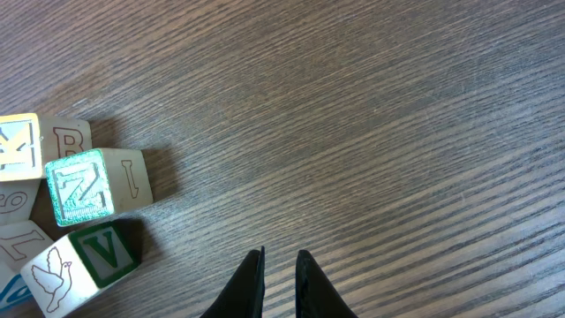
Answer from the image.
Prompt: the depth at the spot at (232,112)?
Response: 5.7 inches

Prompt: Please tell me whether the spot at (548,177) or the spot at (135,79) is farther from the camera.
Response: The spot at (135,79)

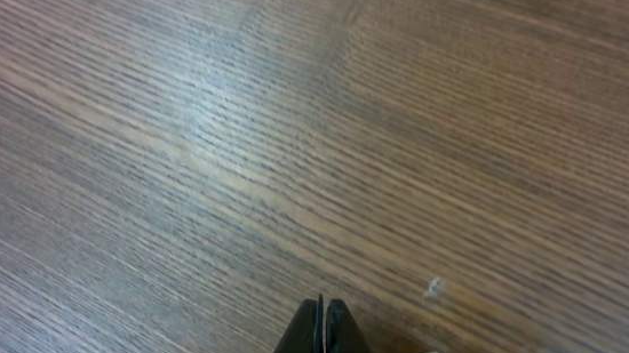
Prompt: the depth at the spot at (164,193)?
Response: 5.4 inches

